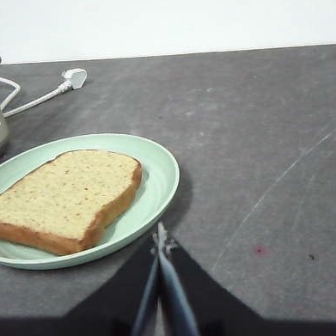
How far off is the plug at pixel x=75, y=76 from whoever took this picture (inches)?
25.7 inches
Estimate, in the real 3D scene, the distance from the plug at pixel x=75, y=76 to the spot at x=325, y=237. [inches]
19.5 inches
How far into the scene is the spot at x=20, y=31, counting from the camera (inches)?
30.3 inches
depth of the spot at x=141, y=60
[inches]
29.5 inches
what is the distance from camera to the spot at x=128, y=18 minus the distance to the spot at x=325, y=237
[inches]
16.8 inches
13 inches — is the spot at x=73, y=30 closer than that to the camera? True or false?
false
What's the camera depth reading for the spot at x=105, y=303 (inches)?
3.3 inches
